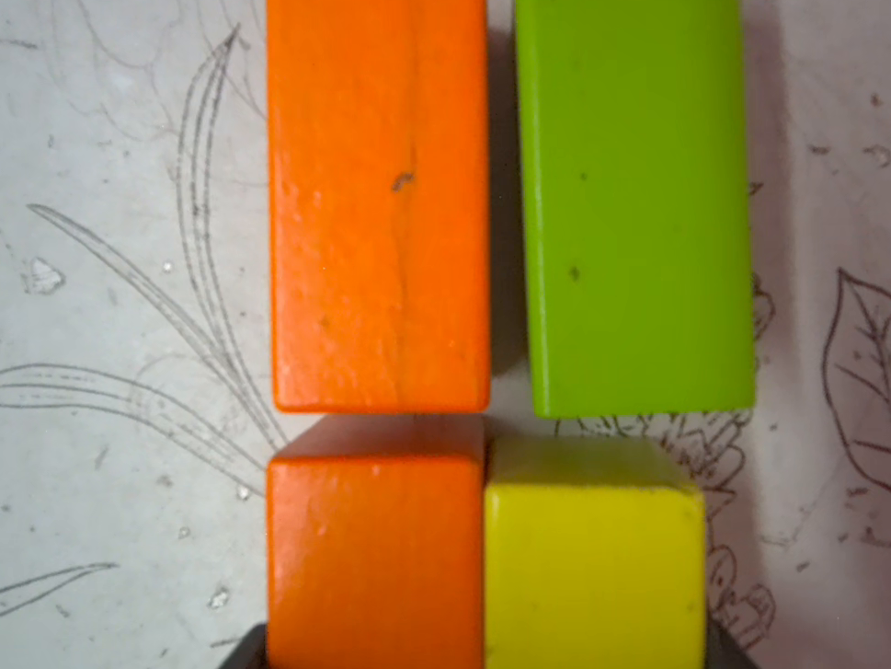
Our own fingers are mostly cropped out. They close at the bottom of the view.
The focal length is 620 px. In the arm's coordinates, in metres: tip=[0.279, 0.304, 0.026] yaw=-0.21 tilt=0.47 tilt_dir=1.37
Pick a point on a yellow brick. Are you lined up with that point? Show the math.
Yellow brick: at (594, 507)
Spot straight below the gripper: (486, 661)
Gap right in the image ~ 0.014 m
Gap up in the image ~ 0.025 m
Image right, in the arm's axes = (cos(yaw), sin(yaw)) = (cos(-0.21), sin(-0.21)) = (0.978, -0.208)
Image up, in the arm's axes = (-sin(yaw), cos(yaw)) = (0.208, 0.978)
Move = gap right * image right + gap up * image up = 0.014 * (0.978, -0.208) + 0.025 * (0.208, 0.978) = (0.019, 0.022) m
Goal = tip + move = (0.279, 0.304) + (0.019, 0.022) = (0.298, 0.326) m
Length of the move = sqrt(0.019**2 + 0.022**2) = 0.029 m
Lined up (within 0.02 m)? 0.029 >= 0.02, so no
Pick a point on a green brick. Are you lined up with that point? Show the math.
Green brick: at (631, 35)
Spot straight below the gripper: (486, 661)
Gap right in the image ~ 0.018 m
Gap up in the image ~ 0.084 m
Image right, in the arm's axes = (cos(yaw), sin(yaw)) = (cos(-0.21), sin(-0.21)) = (0.978, -0.208)
Image up, in the arm's axes = (-sin(yaw), cos(yaw)) = (0.208, 0.978)
Move = gap right * image right + gap up * image up = 0.018 * (0.978, -0.208) + 0.084 * (0.208, 0.978) = (0.035, 0.078) m
Goal = tip + move = (0.279, 0.304) + (0.035, 0.078) = (0.314, 0.382) m
Length of the move = sqrt(0.035**2 + 0.078**2) = 0.085 m
Lined up (within 0.02 m)? 0.085 >= 0.02, so no
